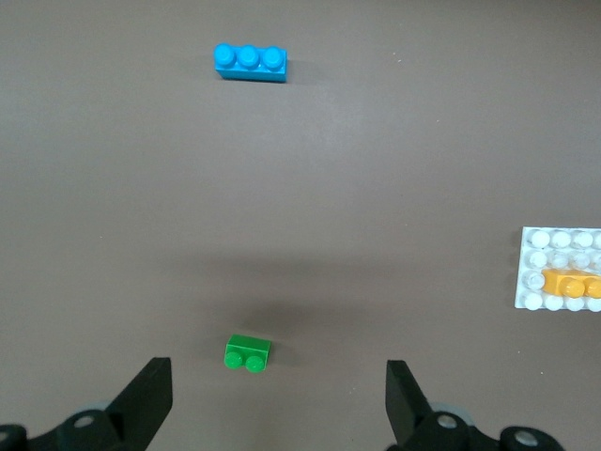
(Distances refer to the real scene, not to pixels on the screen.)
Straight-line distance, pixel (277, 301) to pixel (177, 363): 19 centimetres.
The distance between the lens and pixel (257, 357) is 53 centimetres.
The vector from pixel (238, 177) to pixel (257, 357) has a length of 27 centimetres.
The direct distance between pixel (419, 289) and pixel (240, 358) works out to 29 centimetres.
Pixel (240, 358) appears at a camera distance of 53 centimetres.
